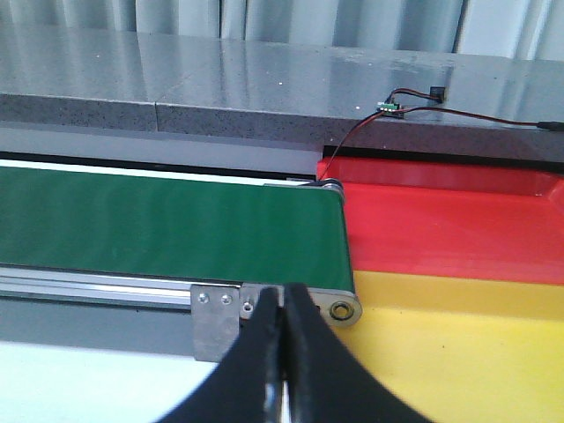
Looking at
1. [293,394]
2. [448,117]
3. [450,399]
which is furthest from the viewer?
[448,117]

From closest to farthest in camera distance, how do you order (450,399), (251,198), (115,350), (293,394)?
(293,394) → (450,399) → (115,350) → (251,198)

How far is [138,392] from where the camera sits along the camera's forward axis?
0.293 meters

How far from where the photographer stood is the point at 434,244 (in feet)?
1.526

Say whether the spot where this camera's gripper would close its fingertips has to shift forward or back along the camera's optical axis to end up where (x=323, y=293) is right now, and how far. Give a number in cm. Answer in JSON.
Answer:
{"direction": "forward", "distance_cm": 16.9}

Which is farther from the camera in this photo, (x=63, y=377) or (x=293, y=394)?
(x=63, y=377)

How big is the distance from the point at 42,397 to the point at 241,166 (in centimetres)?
37.7

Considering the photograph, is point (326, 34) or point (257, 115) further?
point (326, 34)

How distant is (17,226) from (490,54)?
1.121 metres

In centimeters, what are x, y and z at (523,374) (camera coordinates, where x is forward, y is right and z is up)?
(31.7, 17.7, -12.6)

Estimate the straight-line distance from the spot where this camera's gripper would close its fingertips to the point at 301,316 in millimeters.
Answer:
24

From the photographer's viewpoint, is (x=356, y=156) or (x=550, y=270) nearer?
(x=550, y=270)

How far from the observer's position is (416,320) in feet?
1.187

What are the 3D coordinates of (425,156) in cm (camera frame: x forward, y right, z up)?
(57.9, 19.4, 6.0)

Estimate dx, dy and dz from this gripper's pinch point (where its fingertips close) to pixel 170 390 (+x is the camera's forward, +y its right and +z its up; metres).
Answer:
(0.179, -0.076, -0.096)

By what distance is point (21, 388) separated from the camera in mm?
291

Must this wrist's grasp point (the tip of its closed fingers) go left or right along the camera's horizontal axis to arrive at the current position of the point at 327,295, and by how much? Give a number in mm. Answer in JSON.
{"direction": "right", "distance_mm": 29}

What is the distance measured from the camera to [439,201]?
0.557m

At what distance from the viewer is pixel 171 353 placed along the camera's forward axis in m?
0.323

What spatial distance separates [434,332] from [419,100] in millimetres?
375

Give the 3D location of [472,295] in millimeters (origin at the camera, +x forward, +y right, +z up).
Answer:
(368, 163, -79)

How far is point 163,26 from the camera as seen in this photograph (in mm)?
1106

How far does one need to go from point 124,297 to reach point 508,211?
1.510 feet

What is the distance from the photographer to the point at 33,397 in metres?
0.286

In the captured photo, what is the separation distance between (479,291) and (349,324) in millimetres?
142

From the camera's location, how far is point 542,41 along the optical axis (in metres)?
1.071

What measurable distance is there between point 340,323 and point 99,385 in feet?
0.553
